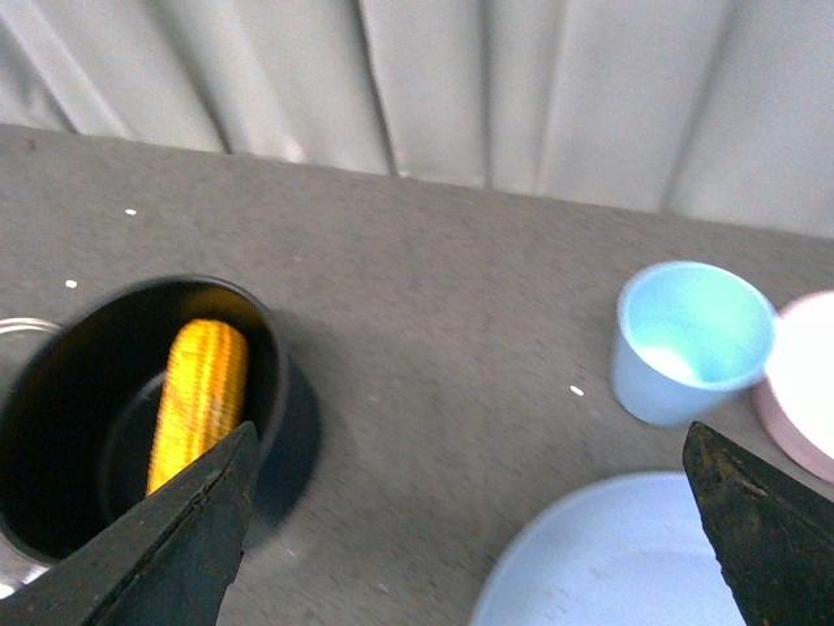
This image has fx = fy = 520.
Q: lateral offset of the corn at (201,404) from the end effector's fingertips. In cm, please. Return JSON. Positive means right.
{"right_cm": -14.4}
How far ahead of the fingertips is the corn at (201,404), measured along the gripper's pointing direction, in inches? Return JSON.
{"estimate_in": 6.9}
